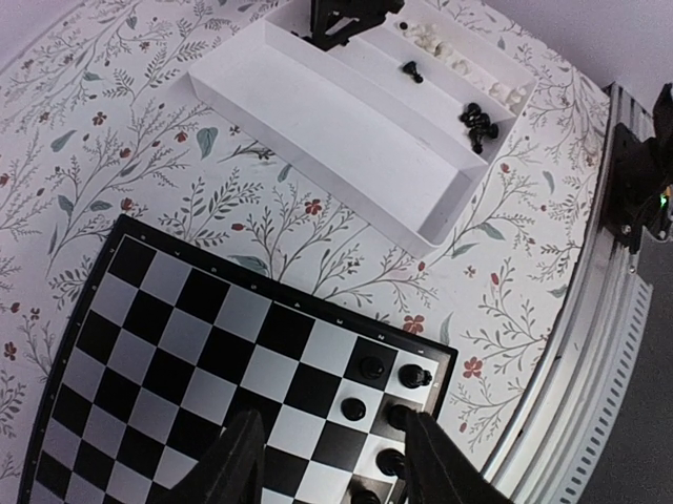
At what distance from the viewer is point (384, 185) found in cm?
29.9

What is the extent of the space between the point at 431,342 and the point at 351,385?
0.219ft

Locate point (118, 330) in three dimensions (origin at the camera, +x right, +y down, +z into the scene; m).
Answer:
(-0.155, 0.060, 0.223)

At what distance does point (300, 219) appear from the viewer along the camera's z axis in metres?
0.28

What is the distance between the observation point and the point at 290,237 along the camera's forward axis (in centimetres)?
27.7

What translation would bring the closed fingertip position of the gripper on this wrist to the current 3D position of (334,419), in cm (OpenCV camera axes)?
(0.1, 6.6, 13.1)

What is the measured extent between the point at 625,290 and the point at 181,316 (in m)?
0.44

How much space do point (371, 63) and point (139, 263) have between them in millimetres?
294

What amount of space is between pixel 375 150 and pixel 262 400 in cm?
22.4

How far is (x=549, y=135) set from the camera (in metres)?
0.35

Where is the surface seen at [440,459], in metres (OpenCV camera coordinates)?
(0.023, 0.046, 0.066)

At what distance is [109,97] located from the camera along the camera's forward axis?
29.7cm

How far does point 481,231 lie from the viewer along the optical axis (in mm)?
301

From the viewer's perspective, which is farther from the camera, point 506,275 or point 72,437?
point 506,275

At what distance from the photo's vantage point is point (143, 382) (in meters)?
0.21

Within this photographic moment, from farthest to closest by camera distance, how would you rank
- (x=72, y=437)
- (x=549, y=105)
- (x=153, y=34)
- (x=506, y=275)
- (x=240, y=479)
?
(x=549, y=105)
(x=153, y=34)
(x=506, y=275)
(x=72, y=437)
(x=240, y=479)

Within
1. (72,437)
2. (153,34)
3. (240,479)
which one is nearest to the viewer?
(240,479)

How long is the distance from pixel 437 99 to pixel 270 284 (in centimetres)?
25.1

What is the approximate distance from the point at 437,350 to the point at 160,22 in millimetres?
454

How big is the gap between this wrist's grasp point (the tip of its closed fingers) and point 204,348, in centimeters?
16.2

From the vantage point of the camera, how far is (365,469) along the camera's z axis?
21.6 cm

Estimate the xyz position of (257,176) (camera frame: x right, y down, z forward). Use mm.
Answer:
(-63, -58, 289)

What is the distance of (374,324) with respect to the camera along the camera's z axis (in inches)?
9.80

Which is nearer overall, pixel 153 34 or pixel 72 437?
pixel 72 437

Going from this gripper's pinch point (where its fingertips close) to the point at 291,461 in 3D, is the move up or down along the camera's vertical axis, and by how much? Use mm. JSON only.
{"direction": "down", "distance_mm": 93}

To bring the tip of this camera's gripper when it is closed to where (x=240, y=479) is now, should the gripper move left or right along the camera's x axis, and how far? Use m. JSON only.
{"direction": "left", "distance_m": 0.022}
